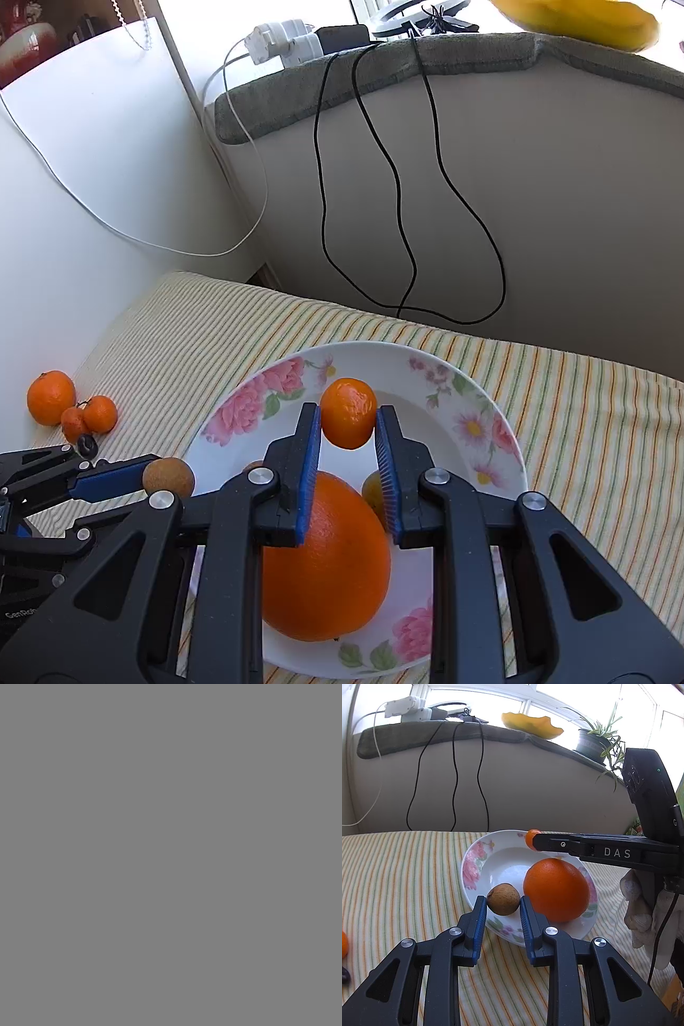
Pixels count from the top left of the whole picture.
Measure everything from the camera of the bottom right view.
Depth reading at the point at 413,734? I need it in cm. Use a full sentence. The distance from the camera to the point at 413,734 comes out to 22.9 centimeters.
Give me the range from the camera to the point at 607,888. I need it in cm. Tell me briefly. The depth of the point at 607,888 is 25.6 centimeters.
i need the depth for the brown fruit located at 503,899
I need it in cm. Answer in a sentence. The brown fruit located at 503,899 appears at a camera distance of 11.1 centimeters.
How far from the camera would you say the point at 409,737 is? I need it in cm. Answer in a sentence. The z-distance from the camera to the point at 409,737 is 22.8 centimeters.
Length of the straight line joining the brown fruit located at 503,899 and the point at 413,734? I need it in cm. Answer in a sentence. Going straight from the brown fruit located at 503,899 to the point at 413,734 covers 38.0 centimeters.
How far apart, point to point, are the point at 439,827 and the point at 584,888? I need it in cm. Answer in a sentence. The estimated distance from the point at 584,888 to the point at 439,827 is 38.3 centimeters.
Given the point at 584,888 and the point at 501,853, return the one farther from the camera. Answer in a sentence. Looking at the point at 584,888 and the point at 501,853, the one further back is the point at 501,853.
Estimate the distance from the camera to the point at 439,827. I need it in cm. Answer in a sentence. By my estimate, the point at 439,827 is 40.0 centimeters from the camera.
